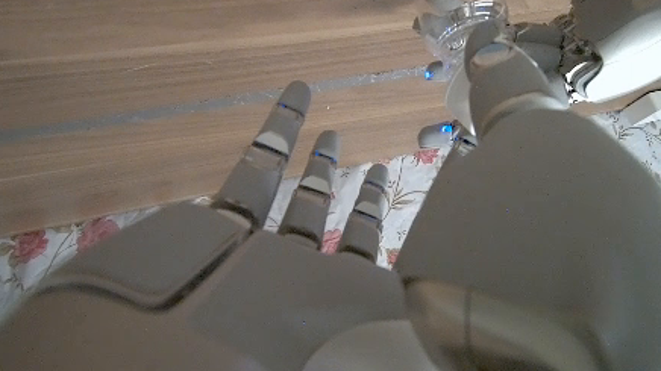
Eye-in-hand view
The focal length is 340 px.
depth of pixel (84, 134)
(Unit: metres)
0.396
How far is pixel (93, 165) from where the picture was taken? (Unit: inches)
17.9
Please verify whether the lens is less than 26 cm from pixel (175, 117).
No.
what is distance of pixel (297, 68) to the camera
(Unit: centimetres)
36.2
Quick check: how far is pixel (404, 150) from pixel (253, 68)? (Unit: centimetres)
36.7
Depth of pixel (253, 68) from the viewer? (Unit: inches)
13.8
